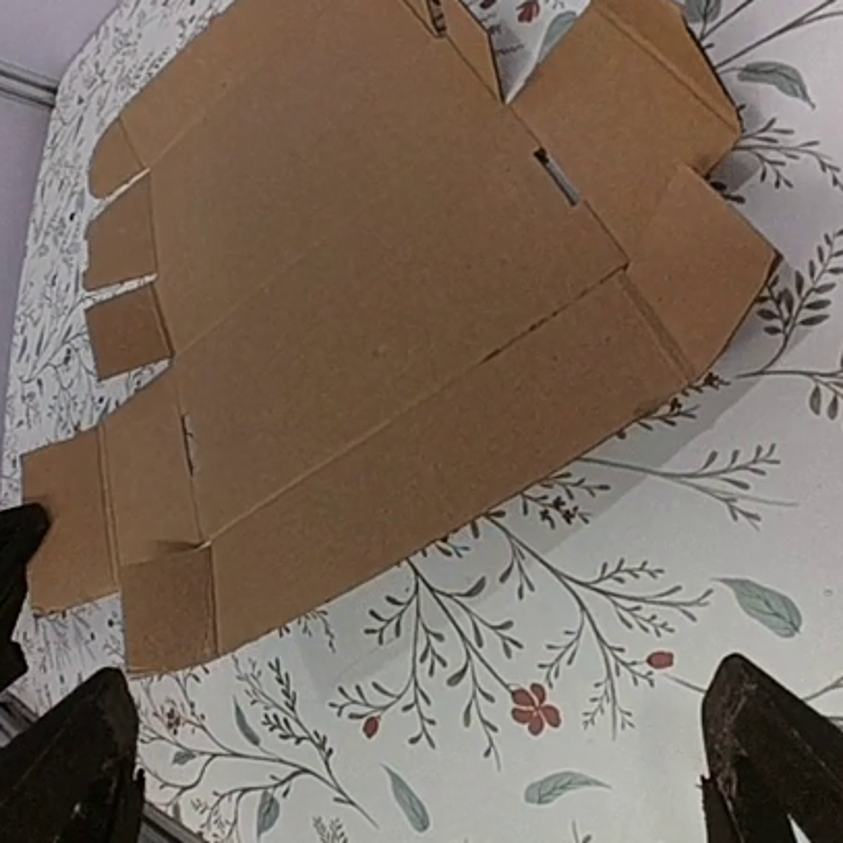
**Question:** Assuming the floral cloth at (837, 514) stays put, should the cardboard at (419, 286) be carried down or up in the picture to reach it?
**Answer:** Down.

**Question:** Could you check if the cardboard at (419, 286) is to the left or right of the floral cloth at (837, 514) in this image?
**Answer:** Left.

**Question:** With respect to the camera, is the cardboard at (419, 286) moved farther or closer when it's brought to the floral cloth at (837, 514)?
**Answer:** Closer.

